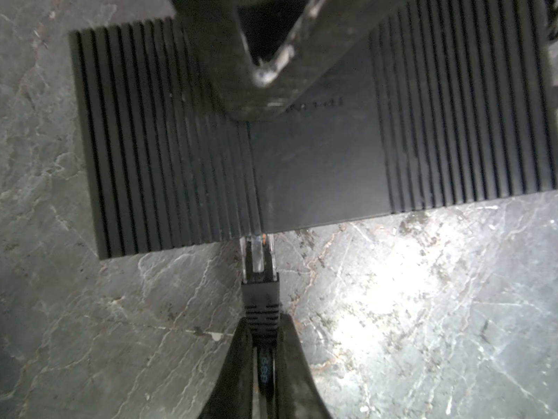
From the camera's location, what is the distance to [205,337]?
0.325 feet

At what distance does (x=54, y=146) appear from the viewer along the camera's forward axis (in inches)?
3.61

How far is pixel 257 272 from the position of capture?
0.271 feet

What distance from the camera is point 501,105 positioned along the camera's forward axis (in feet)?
0.255

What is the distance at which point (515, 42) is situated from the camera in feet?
0.253

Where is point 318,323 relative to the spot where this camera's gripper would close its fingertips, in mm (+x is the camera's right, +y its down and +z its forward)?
(23, -2, 6)

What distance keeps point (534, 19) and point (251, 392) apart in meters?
0.136

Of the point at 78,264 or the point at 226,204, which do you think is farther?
the point at 78,264

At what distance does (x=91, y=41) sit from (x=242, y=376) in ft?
0.347

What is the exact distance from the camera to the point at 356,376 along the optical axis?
10.4 centimetres

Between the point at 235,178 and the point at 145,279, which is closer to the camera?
the point at 235,178

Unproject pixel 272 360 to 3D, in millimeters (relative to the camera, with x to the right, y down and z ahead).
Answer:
(-2, 45, 77)

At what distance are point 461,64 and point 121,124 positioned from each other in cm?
10.9

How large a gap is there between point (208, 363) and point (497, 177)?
12.4 centimetres

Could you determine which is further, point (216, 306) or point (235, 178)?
point (216, 306)

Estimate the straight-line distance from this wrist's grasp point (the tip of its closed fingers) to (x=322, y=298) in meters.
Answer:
0.028

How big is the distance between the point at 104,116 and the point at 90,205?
4.2cm

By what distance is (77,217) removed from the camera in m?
0.094

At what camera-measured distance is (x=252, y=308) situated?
3.24 inches

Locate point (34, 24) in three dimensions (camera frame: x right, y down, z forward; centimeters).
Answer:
(-10.3, -7.3, 8.9)

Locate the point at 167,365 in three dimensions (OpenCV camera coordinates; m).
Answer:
(-0.047, 0.061, 0.099)

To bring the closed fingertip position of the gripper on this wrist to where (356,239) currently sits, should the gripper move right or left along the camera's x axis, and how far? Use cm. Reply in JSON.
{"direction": "right", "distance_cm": 3.9}

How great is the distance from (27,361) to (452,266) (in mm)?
183

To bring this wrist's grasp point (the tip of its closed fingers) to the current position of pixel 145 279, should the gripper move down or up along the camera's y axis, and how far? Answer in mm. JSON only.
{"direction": "up", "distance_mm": 19}

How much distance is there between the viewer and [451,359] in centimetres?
10.6
